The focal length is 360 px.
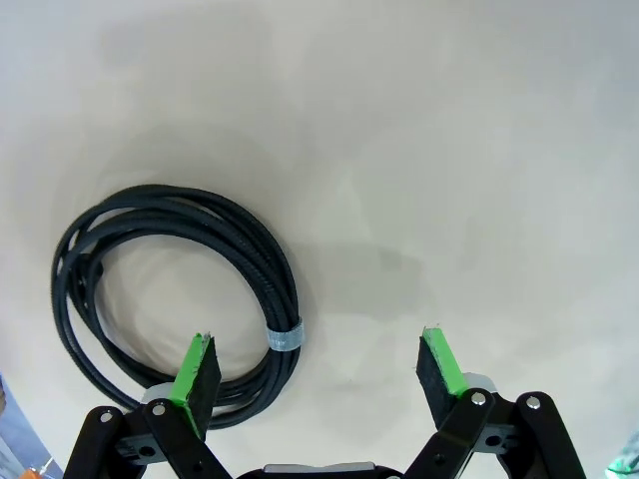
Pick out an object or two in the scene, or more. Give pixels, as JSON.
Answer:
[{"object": "coiled cable", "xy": [175, 299]}]

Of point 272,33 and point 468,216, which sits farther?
point 468,216

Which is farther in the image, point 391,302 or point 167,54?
point 391,302

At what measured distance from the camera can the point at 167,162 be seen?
0.505 feet

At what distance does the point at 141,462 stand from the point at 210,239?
3.58 inches

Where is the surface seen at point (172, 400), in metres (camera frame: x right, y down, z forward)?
(-0.045, 0.047, 0.097)

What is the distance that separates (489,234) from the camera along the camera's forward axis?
154 millimetres

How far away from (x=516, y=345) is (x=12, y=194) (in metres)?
0.31

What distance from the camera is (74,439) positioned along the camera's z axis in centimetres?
25.0

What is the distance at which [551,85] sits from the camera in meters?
0.13

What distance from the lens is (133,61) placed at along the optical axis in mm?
138

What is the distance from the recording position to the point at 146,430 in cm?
8.6

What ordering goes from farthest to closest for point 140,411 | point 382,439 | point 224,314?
point 382,439
point 224,314
point 140,411

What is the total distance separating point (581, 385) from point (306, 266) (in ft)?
0.66

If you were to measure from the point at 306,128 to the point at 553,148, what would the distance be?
11.3 centimetres

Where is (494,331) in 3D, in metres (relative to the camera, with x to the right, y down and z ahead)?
(0.092, 0.045, 0.172)

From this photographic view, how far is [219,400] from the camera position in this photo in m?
0.19

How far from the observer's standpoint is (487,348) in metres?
0.17
